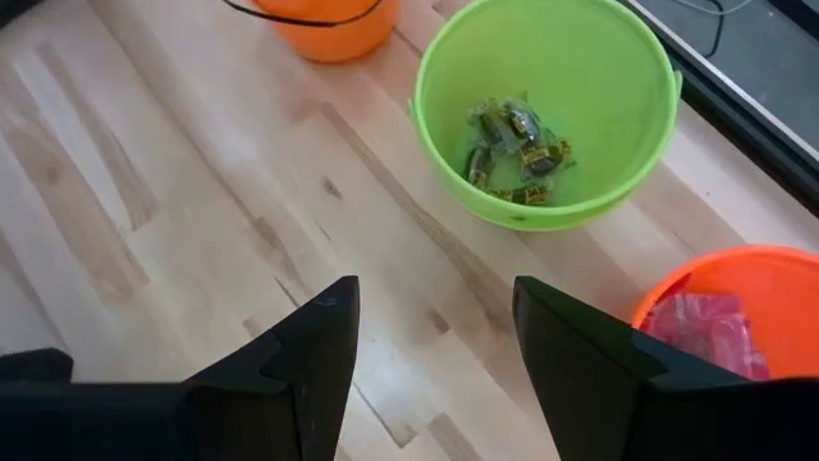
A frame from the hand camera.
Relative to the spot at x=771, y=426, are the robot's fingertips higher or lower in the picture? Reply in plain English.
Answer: In the picture, the robot's fingertips appear higher than the spot at x=771, y=426.
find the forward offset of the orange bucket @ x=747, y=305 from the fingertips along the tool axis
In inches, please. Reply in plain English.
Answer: The orange bucket @ x=747, y=305 lies ahead of the gripper tips, along the gripper axis, by 5.3 in.
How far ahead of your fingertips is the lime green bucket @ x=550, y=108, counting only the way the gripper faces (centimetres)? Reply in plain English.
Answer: Along the gripper's pointing direction, the lime green bucket @ x=550, y=108 lies ahead of the fingertips by 26.2 cm.
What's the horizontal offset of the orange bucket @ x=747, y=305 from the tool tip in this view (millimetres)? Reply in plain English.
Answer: Taken left-right from the claw, the orange bucket @ x=747, y=305 is located 208 mm to the right.
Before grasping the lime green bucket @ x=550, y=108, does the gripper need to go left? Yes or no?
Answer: no
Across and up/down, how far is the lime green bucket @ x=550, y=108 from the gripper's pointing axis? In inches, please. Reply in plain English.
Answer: The sideways and vertical offset from the gripper's axis to the lime green bucket @ x=550, y=108 is 4.2 in to the right and 1.2 in up.
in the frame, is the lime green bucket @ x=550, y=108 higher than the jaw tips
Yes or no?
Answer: Yes.
